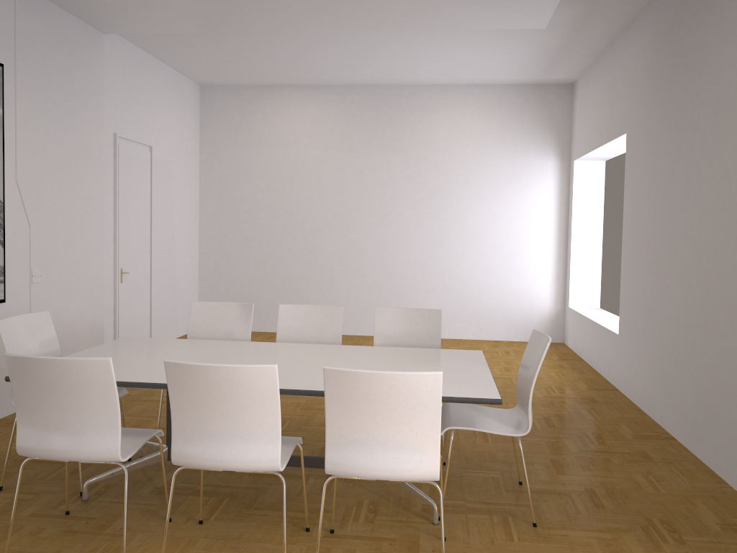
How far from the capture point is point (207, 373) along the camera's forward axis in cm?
256

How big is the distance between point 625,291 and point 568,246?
2.68 m

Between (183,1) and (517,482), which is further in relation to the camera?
(183,1)

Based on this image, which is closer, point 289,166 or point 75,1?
point 75,1

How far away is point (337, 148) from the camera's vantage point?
894 centimetres

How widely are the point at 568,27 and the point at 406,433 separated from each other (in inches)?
200

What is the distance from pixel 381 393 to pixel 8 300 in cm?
368

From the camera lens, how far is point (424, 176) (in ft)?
29.0

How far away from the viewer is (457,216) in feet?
28.9

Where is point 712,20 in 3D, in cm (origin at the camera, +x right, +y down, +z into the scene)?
(227, -160, 422)

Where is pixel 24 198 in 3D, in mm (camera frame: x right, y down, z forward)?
(-2718, -511, 5037)

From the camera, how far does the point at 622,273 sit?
6104mm

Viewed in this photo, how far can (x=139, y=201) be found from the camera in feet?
24.0

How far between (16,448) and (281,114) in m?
6.87

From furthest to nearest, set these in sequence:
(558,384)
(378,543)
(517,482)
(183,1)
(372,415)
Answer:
(558,384) → (183,1) → (517,482) → (378,543) → (372,415)

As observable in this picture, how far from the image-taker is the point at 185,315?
8788 mm

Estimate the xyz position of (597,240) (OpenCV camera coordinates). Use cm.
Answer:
(302, -30, 841)

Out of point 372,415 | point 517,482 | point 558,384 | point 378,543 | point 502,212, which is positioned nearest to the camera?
point 372,415

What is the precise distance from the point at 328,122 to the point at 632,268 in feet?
15.7

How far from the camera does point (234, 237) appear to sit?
915cm

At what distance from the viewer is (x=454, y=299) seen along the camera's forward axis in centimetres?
887

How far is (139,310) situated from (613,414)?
16.9ft

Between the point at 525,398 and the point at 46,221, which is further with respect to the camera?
the point at 46,221
